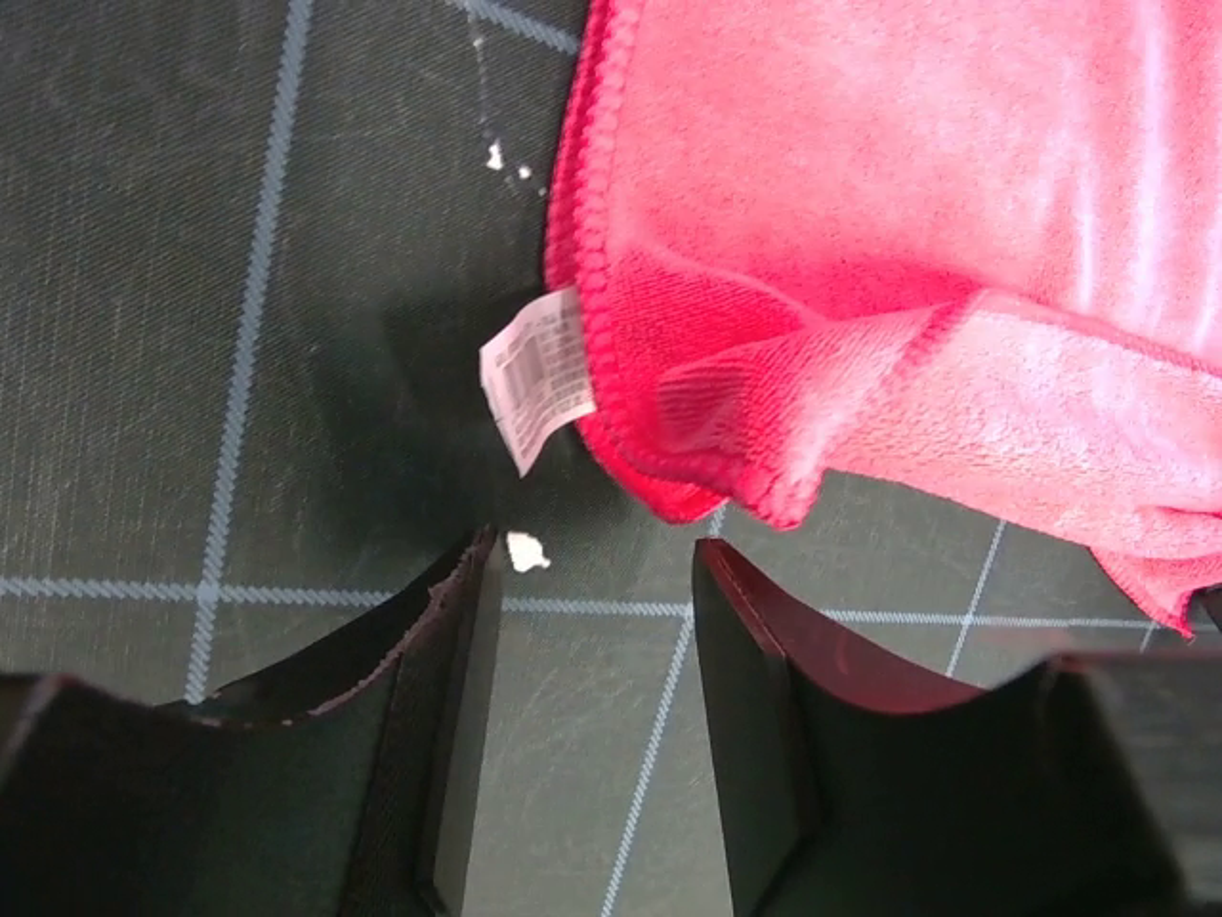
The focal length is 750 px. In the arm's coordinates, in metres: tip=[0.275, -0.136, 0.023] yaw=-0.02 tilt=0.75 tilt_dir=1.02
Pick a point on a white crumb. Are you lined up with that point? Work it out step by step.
White crumb: pixel (527, 553)
Going straight down, the gripper lands at: (570, 534)
Error right in the image ≈ -0.009 m
Error up in the image ≈ -0.003 m
Image right, in the arm's axes = (cos(yaw), sin(yaw)) = (cos(-0.02), sin(-0.02)) = (1.000, -0.020)
Image up, in the arm's axes = (-sin(yaw), cos(yaw)) = (0.020, 1.000)
Move = error right * image right + error up * image up = -0.009 * (1.000, -0.020) + (-0.003) * (0.020, 1.000) = (-0.009, -0.003) m
New position = tip + move = (0.275, -0.136) + (-0.009, -0.003) = (0.266, -0.139) m
Length of the move = sqrt((-0.009)^2 + (-0.003)^2) = 0.009 m
Lined up (within 0.02 m)? 0.009 < 0.02, so yes
